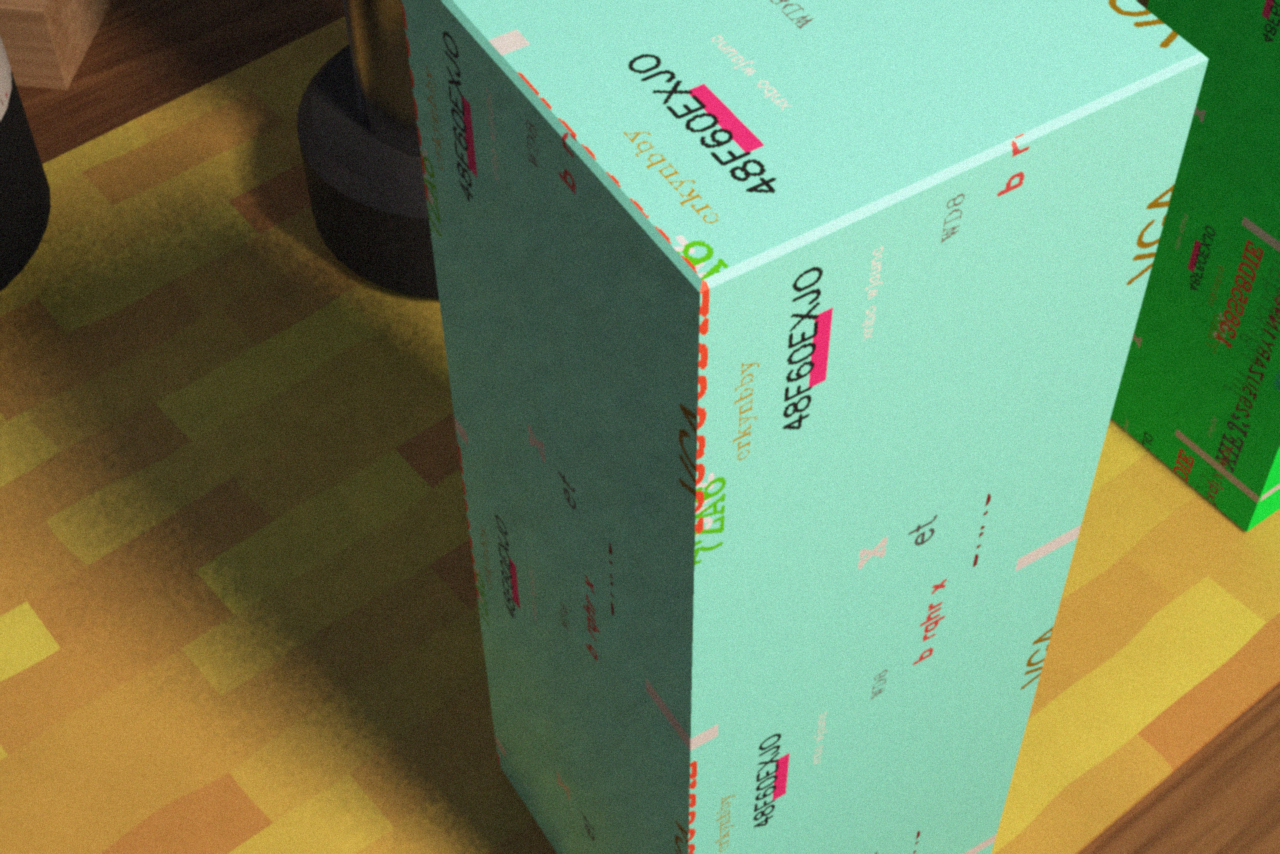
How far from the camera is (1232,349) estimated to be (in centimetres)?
40.9

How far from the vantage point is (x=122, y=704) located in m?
0.410

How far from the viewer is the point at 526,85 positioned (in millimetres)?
227

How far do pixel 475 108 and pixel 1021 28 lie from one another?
0.067 metres

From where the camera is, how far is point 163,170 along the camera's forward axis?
20.26 inches

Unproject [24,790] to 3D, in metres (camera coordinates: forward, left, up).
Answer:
(0.397, 0.125, -0.074)

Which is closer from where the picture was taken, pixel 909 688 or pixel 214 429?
pixel 909 688

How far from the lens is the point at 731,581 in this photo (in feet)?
0.825

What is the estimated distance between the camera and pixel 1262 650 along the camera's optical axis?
416mm

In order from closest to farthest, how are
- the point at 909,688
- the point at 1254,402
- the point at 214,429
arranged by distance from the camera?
the point at 909,688 < the point at 1254,402 < the point at 214,429

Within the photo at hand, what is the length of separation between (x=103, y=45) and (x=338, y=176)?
127mm

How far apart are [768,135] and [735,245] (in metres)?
0.018

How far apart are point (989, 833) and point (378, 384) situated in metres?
0.182

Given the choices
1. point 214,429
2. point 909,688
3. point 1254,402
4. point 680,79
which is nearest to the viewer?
point 680,79

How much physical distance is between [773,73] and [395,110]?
243mm

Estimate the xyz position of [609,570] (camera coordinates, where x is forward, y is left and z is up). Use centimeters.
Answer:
(27.6, 0.4, -2.0)

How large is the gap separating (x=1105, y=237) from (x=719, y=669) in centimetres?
7.7

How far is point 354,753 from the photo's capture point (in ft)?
1.318

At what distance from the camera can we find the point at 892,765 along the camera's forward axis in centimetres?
32.3

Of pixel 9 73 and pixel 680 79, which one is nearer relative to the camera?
pixel 680 79

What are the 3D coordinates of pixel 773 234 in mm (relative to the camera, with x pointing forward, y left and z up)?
(210, -14, 21)

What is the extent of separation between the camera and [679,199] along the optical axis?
8.42 inches

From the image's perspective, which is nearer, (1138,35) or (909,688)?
(1138,35)
